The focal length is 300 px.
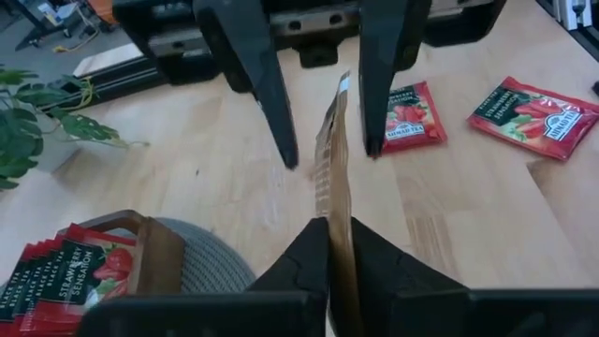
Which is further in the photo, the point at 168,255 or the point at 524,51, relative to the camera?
the point at 524,51

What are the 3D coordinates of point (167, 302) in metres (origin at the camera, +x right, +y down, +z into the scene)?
(-0.016, 0.015, 0.035)

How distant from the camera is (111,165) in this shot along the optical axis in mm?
385

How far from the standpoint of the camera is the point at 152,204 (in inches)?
12.64

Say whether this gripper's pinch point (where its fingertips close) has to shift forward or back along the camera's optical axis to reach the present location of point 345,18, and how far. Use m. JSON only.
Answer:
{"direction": "forward", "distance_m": 0.031}

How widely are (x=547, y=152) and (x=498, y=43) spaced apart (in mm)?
145

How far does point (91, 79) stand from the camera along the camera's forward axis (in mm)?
516

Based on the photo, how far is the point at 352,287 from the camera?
79mm

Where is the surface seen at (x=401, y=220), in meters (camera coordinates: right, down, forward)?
(0.075, 0.037, 0.229)

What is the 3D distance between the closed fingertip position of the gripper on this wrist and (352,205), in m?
0.143

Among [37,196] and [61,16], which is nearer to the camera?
[37,196]

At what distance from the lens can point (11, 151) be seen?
1.067 ft

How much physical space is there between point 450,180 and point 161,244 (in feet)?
0.773

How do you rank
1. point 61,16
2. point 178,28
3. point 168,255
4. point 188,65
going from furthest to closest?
1. point 61,16
2. point 168,255
3. point 188,65
4. point 178,28

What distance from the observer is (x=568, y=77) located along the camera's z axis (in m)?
0.257

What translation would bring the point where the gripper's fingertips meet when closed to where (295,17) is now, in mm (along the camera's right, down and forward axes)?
(-13, -90, 29)

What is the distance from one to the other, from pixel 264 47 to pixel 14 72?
42.3 cm

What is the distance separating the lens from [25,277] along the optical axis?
0.208 meters

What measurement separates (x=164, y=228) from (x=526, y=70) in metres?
0.351

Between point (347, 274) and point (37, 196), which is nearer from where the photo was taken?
point (347, 274)

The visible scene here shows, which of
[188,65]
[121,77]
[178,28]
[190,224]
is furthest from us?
[121,77]

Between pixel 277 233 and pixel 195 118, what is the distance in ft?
0.707

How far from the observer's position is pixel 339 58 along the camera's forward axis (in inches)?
14.59

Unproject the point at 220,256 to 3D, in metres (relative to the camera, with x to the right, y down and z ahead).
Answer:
(-0.069, 0.072, 0.257)

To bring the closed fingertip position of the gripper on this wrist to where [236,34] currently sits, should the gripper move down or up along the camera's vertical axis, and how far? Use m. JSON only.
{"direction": "up", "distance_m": 0.074}

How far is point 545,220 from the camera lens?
7.83 inches

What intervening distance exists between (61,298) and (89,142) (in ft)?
1.010
